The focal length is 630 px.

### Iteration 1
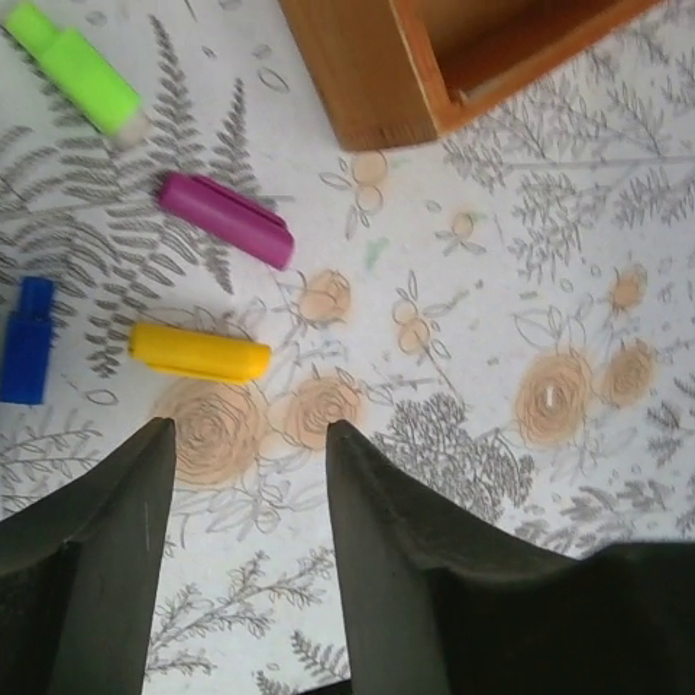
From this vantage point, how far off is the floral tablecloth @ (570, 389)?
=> 25.6 cm.
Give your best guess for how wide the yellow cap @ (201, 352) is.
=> 1.4 cm.
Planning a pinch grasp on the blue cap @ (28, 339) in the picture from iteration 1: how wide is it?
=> 1.2 cm.
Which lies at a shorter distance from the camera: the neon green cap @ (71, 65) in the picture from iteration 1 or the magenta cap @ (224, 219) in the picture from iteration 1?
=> The neon green cap.

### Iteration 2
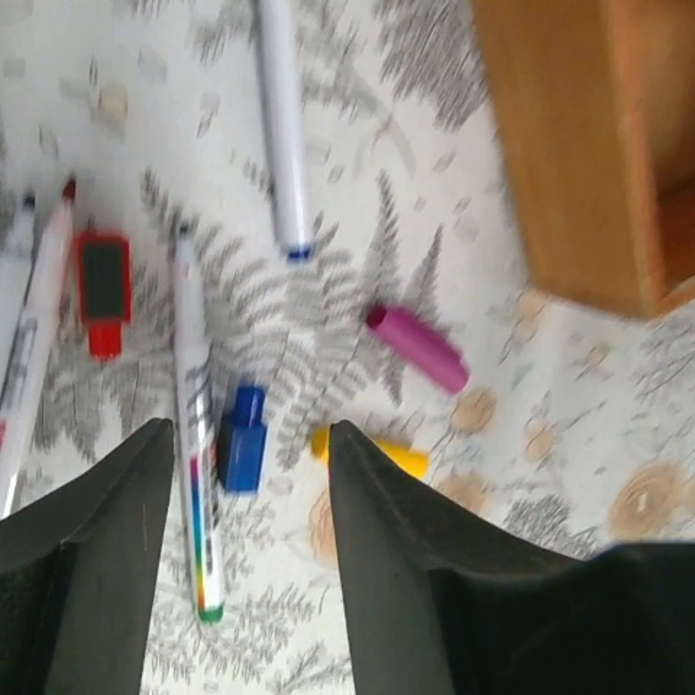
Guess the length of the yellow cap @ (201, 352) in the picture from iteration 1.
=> 4.3 cm.
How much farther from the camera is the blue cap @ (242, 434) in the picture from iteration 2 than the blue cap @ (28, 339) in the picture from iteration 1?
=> 2.6 cm.
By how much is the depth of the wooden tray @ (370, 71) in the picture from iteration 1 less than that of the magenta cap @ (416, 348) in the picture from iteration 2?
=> 4.2 cm.
